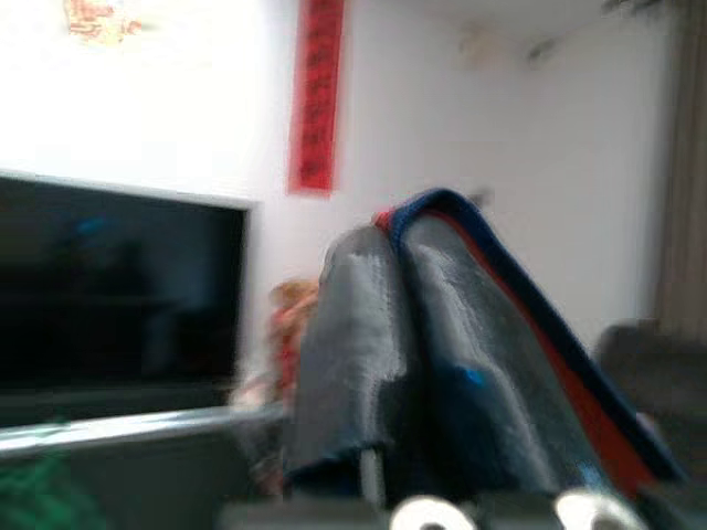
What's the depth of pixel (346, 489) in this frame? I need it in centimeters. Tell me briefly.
Pixel (346, 489) has a depth from the camera of 7.7 centimeters.
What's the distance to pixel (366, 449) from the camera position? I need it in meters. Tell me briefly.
The distance between the lens and pixel (366, 449) is 0.074 meters.
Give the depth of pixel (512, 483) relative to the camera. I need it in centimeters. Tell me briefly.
Pixel (512, 483) sits 7.2 centimeters from the camera.
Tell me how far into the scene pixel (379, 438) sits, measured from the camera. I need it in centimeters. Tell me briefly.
From where the picture was taken, pixel (379, 438) is about 7.5 centimeters away.
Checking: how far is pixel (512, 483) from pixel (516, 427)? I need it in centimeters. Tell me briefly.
Measured point to point, pixel (512, 483) and pixel (516, 427) are 0.9 centimeters apart.
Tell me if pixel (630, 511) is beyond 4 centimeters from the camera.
yes
